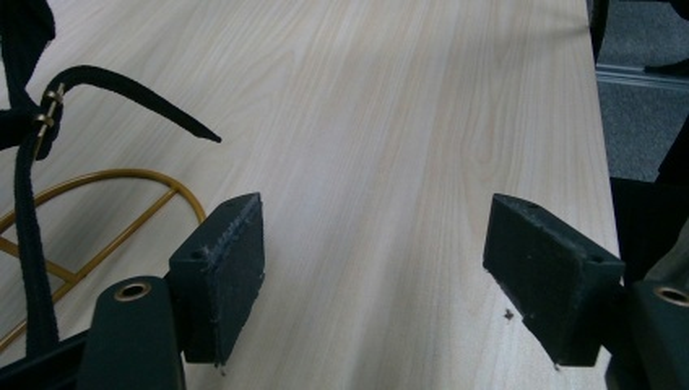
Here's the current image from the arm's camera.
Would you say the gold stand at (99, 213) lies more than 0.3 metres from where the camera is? no
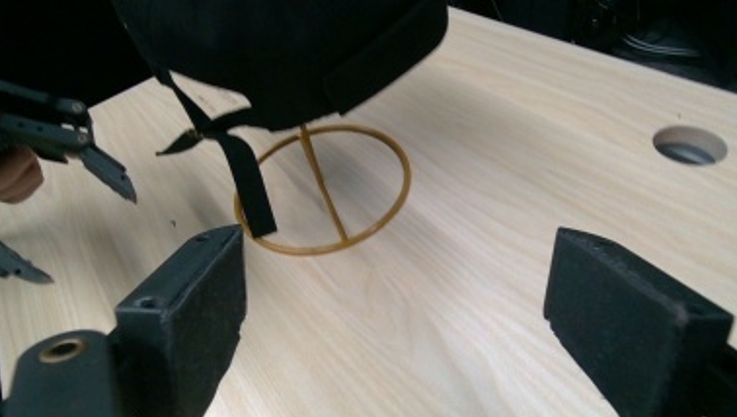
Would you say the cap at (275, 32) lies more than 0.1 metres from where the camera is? yes
